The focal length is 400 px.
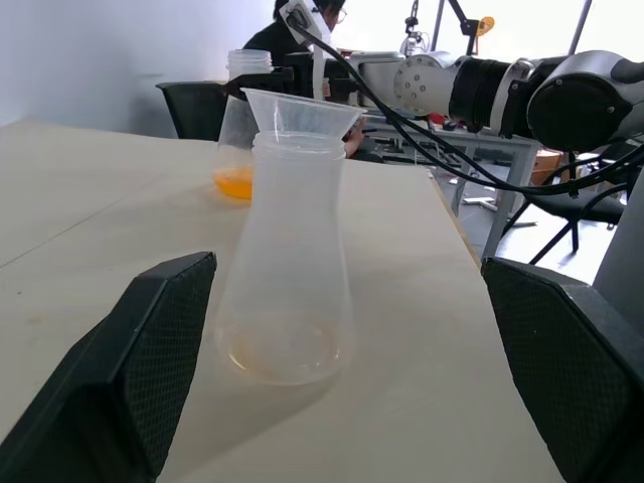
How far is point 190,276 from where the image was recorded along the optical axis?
3.24 inches

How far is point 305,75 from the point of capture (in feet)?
1.171

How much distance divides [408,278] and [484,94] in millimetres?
168

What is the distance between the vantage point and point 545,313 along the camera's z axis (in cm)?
7.4

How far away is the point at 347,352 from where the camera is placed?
0.236m

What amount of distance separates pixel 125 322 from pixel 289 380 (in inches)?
6.28

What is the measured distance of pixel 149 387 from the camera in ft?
0.210

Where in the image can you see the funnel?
(299, 111)

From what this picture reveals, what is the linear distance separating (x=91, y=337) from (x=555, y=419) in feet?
0.264

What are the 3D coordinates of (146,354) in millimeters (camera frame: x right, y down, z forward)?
(-28, 18, 63)

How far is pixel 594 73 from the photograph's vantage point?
0.877 ft

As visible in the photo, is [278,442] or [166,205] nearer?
[278,442]

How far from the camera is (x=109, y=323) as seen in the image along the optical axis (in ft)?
0.208

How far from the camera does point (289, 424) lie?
0.187 metres

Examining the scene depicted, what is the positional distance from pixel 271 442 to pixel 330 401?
0.039 metres

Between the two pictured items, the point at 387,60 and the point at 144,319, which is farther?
the point at 387,60

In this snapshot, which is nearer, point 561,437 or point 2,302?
point 561,437

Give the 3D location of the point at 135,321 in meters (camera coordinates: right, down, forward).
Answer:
(-0.030, 0.013, 0.064)
